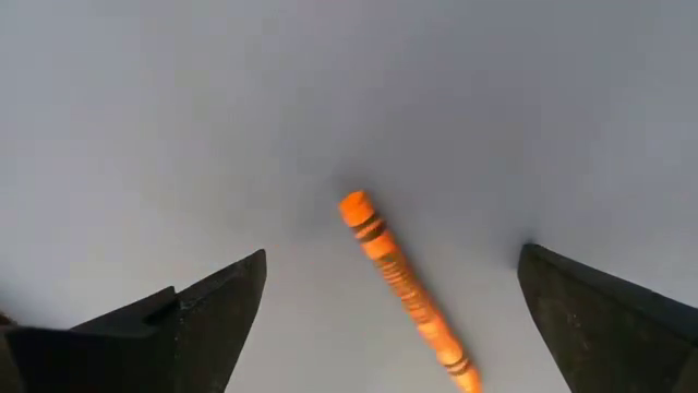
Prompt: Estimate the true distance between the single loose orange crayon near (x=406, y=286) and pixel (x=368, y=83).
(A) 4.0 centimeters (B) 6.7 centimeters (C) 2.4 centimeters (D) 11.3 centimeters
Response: B

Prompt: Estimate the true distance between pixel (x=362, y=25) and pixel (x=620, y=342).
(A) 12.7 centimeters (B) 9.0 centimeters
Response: B

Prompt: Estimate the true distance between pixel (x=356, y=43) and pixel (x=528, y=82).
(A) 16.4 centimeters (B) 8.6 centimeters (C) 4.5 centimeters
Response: C

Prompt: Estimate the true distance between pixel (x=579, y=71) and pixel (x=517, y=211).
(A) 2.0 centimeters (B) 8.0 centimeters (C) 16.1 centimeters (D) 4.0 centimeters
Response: D

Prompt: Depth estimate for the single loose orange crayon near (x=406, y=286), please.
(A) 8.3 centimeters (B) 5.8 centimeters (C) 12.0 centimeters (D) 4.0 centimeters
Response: C

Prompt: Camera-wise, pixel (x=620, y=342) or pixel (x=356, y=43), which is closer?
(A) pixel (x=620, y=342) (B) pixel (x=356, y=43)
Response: A

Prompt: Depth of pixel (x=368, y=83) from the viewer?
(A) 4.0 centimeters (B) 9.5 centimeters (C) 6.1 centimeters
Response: B

